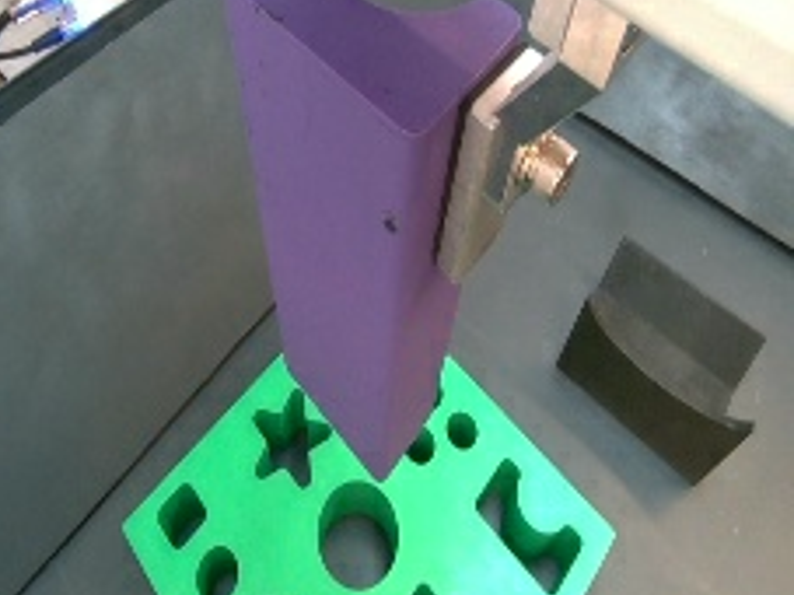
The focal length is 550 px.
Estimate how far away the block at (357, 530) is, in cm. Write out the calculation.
Actual size ≈ 31.4 cm
Endpoints: (127, 530), (610, 530)
Size in pixels = 610 - 127 = 483 px
Distance = focal length · actual size / size in pixels = 550 · 31.4 / 483 = 35.8 cm
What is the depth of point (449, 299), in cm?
18.1
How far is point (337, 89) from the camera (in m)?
0.118
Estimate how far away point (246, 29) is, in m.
0.136
